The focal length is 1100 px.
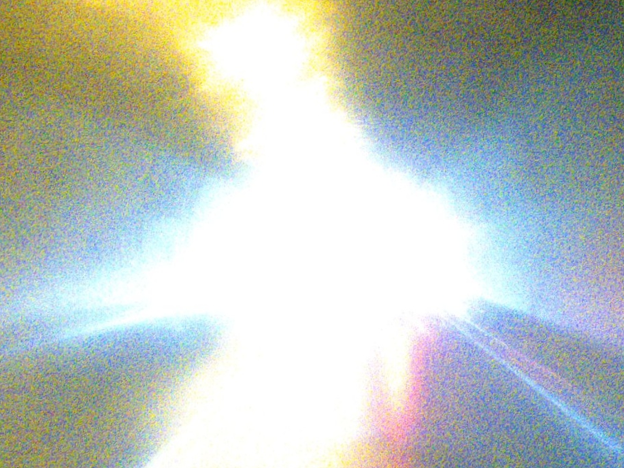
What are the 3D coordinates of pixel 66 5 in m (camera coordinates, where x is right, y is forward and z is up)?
(-3.55, 16.33, 3.17)

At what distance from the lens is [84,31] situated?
1728 cm

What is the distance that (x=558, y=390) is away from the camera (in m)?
12.1

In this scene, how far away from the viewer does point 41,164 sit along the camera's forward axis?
22.7 meters

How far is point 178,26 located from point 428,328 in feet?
33.8

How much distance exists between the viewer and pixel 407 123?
32.2 m

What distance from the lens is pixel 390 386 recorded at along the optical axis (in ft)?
82.4

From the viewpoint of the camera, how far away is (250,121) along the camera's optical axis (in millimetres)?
32370

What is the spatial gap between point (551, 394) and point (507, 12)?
713 centimetres

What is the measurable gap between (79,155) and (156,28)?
291 inches

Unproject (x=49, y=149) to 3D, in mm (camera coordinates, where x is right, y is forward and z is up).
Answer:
(-5419, 23271, 1656)

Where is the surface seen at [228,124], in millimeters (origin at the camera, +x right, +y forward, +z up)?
(-2403, 32381, 3029)

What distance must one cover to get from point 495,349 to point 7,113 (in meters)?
9.63

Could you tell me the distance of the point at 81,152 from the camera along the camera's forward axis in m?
25.8

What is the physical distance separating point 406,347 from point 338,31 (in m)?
8.95

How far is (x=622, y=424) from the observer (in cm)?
924

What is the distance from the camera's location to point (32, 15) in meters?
16.2

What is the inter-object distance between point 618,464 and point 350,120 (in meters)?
25.0
